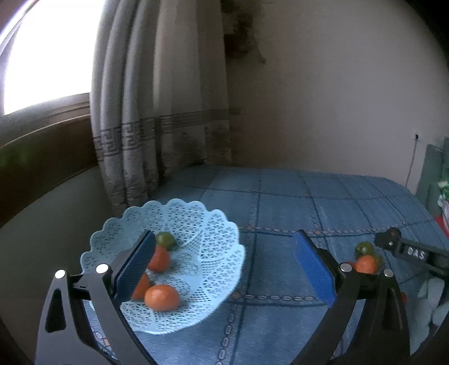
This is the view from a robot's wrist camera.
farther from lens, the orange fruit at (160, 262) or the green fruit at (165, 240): the green fruit
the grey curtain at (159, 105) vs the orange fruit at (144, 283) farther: the grey curtain
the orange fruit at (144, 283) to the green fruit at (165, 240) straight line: 8.1 centimeters
